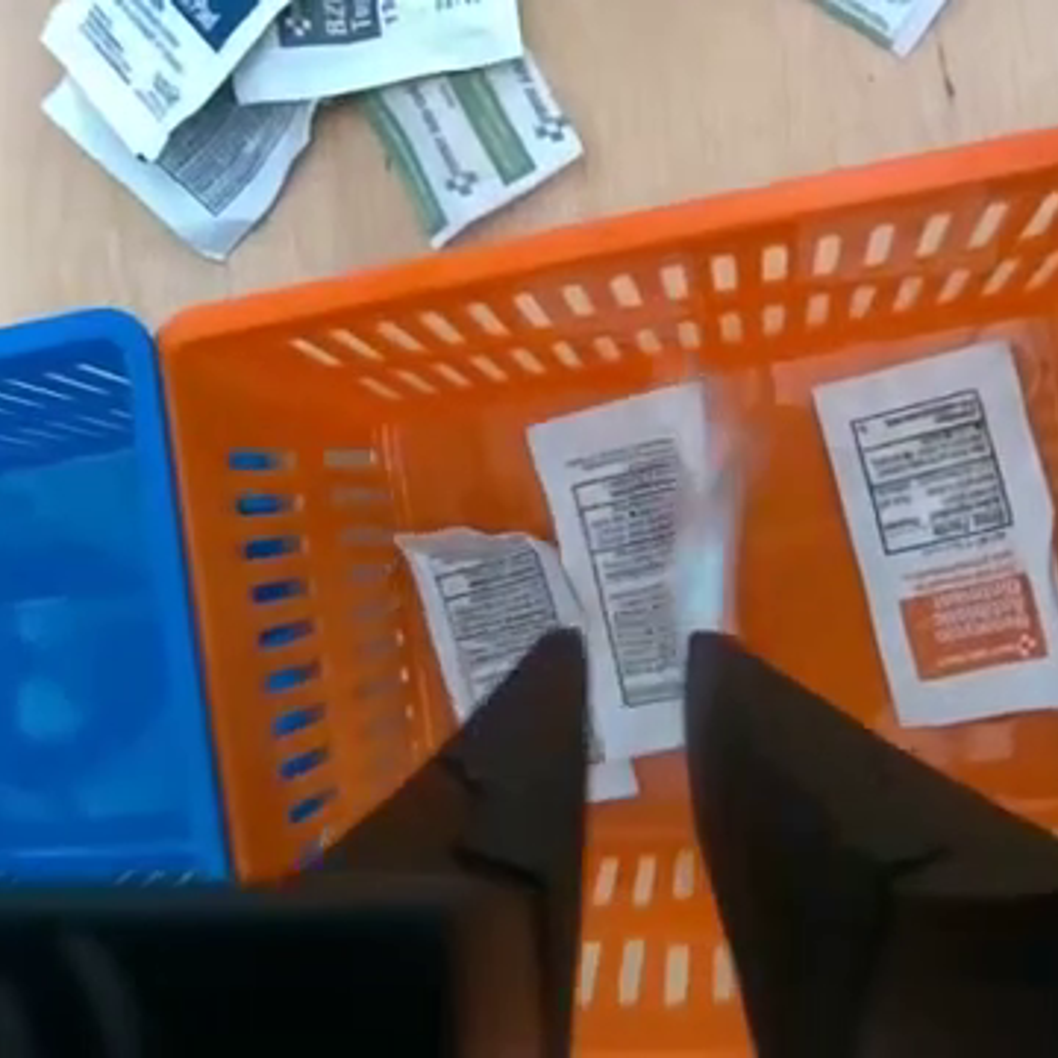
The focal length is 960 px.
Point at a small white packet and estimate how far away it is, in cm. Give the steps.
Location: (289, 69)
Endpoints: (251, 51), (521, 51)
Span in the image = 521 - 251 = 270 px
Real span ≈ 5.2 cm
Depth = focal length · real span / span in the image = 960 · 5.2 / 270 = 18.5 cm
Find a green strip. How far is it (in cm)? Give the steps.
Location: (498, 136)
Endpoints: (462, 74), (522, 179)
Span in the image = √((522 - 462)² + (179 - 74)²) = 121 px
Real span ≈ 2.3 cm
Depth = focal length · real span / span in the image = 960 · 2.3 / 121 = 18.2 cm
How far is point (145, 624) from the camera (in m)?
0.202
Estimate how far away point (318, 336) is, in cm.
14.1
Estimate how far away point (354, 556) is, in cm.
17.4
